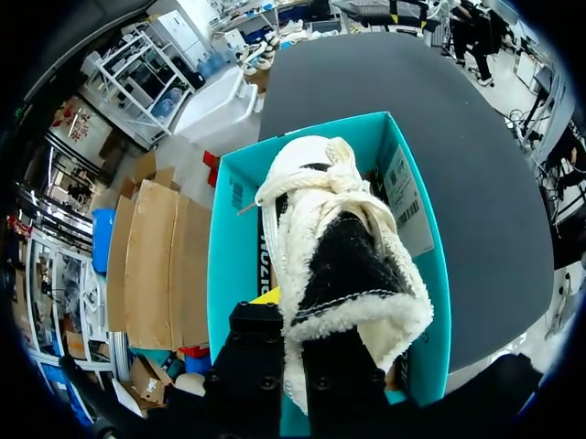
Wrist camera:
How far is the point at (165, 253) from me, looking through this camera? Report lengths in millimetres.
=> about 440 millimetres
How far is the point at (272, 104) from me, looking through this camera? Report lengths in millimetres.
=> about 483 millimetres
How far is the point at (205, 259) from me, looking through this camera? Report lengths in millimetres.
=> about 567 millimetres
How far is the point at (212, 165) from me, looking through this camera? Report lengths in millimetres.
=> about 1390 millimetres
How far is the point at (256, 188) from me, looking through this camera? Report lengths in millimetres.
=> about 297 millimetres
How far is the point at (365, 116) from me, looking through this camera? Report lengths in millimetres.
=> about 187 millimetres
